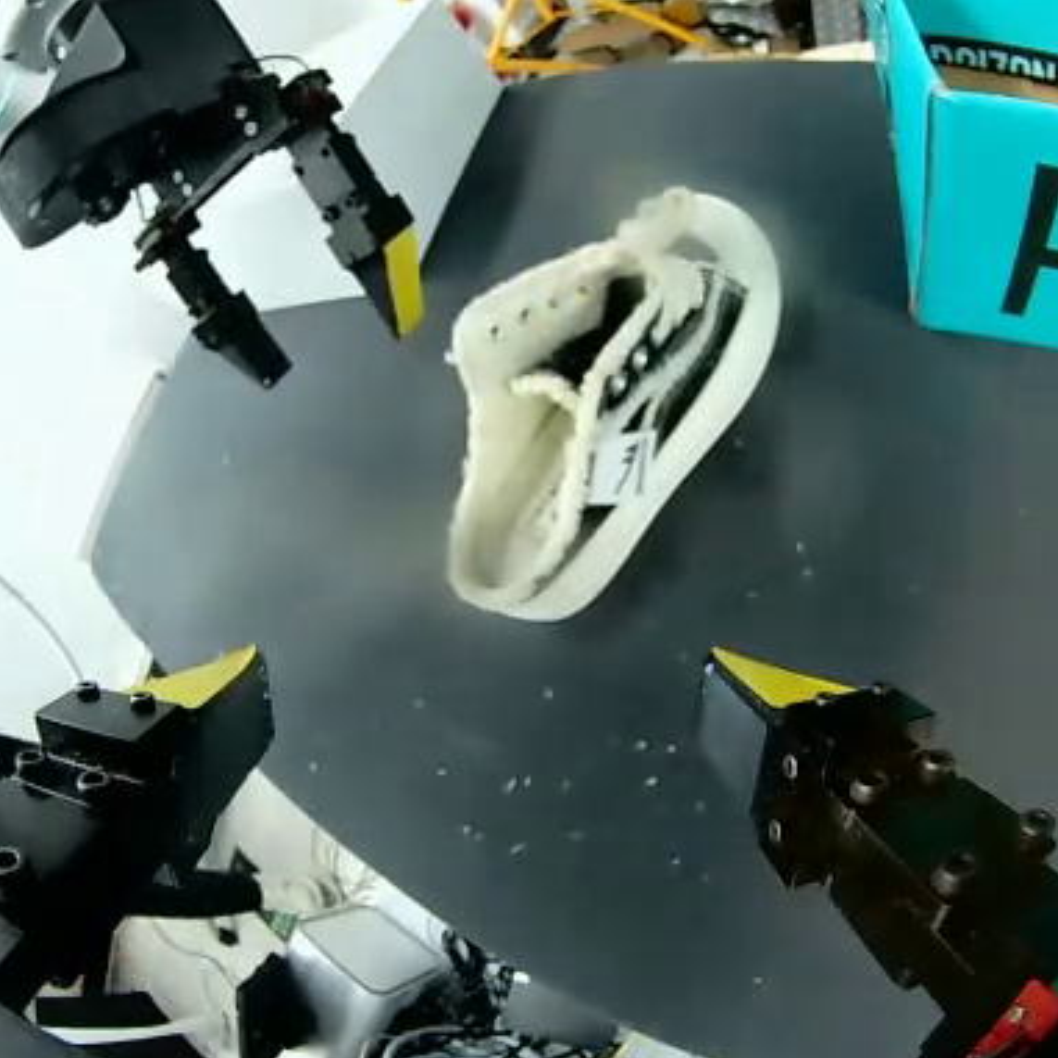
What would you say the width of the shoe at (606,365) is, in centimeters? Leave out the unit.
13.6
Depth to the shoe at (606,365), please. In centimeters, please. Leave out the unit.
23.4
